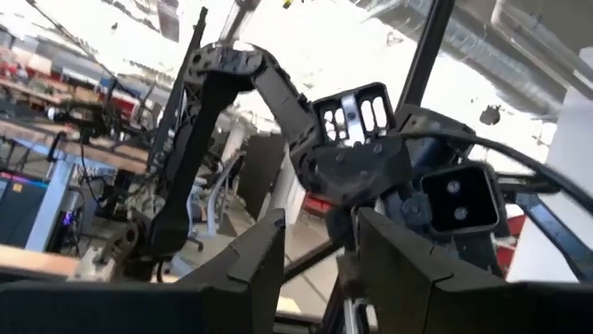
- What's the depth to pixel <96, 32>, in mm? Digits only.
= 4623
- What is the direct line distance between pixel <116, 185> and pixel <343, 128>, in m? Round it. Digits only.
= 2.88
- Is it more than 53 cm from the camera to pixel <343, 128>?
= No.
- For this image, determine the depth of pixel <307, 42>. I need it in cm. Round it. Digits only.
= 376
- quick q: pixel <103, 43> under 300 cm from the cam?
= No.
